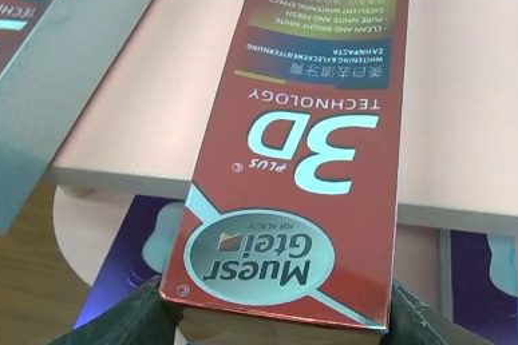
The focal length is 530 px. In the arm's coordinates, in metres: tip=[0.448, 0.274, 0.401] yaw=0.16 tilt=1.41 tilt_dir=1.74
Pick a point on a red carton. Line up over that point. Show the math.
Red carton: pixel (279, 270)
Going straight down, the gripper lands at: (274, 288)
Error right in the image ≈ 0.003 m
Error up in the image ≈ -0.005 m, after correcting for the viewing angle (in raw pixels, the point is above the landing spot)
Image right, in the arm's axes = (cos(yaw), sin(yaw)) = (cos(0.16), sin(0.16)) = (0.987, 0.159)
Image up, in the arm's axes = (-sin(yaw), cos(yaw)) = (-0.159, 0.987)
Move = error right * image right + error up * image up = 0.003 * (0.987, 0.159) + (-0.005) * (-0.159, 0.987) = (0.004, -0.004) m
New position = tip + move = (0.448, 0.274) + (0.004, -0.004) = (0.452, 0.270) m
Length of the move = sqrt(0.004^2 + (-0.004)^2) = 0.006 m
Lined up to begin with (within 0.02 m)? 0.006 < 0.02, so yes
